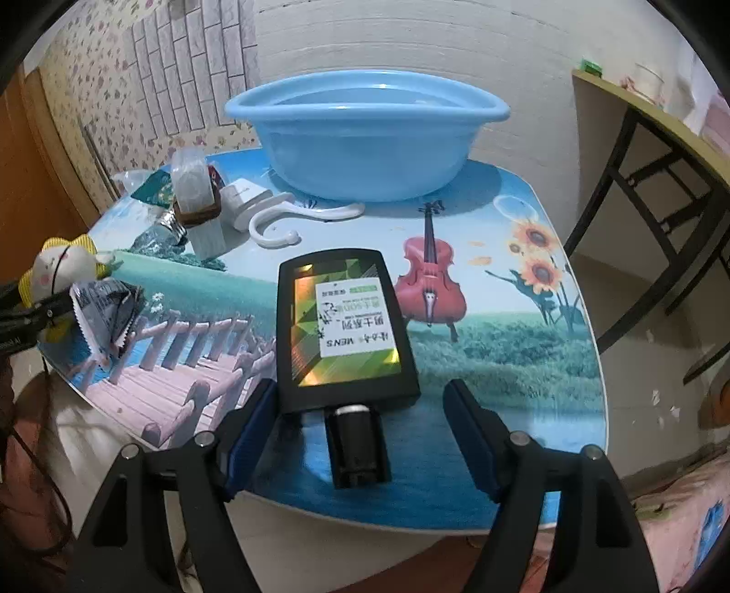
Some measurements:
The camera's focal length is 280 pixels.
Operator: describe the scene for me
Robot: A small table with a printed landscape top holds a dark bottle lying on its side near the gripper, with a light blue basin at the back. Some wrappers, a white hook-shaped piece and a small doll-like toy are on the left. Behind it is a white brick-pattern wall, and another table with black legs stands on the right.
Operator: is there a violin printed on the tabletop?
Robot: Yes, there's a red violin printed on it.
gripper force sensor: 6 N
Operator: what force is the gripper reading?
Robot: The gripper force reads 6 N.
Operator: Is the black bottle @ (347, 324) in excess of 2 inches from the lens? Return JSON.
Robot: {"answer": true}
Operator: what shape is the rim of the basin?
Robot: Round, with a flared lip
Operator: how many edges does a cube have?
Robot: 12 edges
Operator: How far does the spot @ (502, 356) lie from the point of view of this shot, in inches? Return JSON.
Robot: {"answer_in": 5.5}
